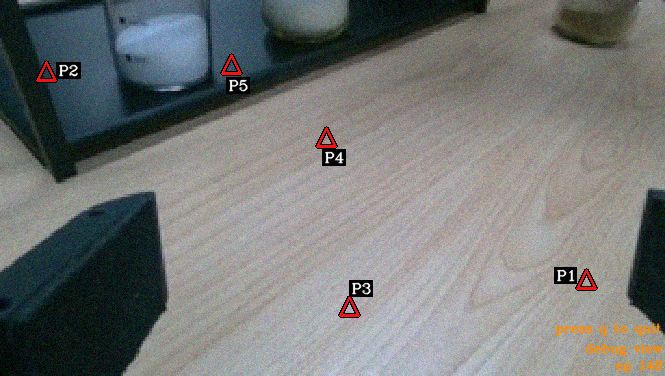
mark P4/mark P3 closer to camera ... mark P3
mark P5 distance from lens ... 13 inches
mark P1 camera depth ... 8 inches
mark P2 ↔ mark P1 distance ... 13 inches
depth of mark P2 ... 12 inches
